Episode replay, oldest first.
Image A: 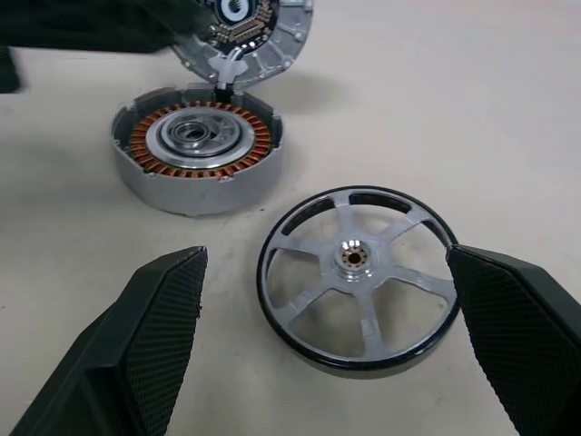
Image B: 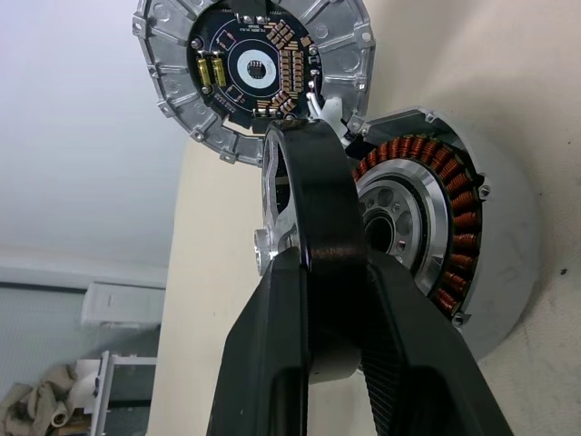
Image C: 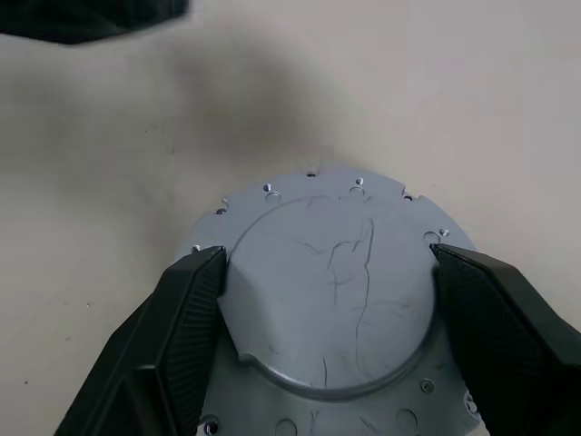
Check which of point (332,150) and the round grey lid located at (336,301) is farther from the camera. point (332,150)
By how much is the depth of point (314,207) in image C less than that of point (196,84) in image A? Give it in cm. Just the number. 12.7
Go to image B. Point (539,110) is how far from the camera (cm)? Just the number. 11.0
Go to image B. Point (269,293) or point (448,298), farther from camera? point (448,298)
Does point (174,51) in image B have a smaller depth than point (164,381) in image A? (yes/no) no
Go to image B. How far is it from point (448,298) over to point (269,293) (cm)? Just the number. 6.1
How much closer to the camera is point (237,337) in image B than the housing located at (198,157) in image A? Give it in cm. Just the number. 12.2
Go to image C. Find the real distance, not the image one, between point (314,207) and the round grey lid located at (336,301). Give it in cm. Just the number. 2.9
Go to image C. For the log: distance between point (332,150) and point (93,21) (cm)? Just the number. 10.2
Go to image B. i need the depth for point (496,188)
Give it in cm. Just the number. 9.4
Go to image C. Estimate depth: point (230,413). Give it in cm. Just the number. 7.8
